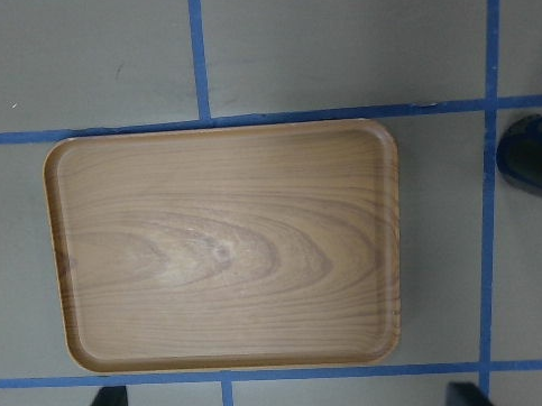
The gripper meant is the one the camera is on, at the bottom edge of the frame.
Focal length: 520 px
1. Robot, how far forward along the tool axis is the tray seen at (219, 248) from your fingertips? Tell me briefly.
311 millimetres more.
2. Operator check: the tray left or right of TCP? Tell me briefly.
Going by the photo, left.
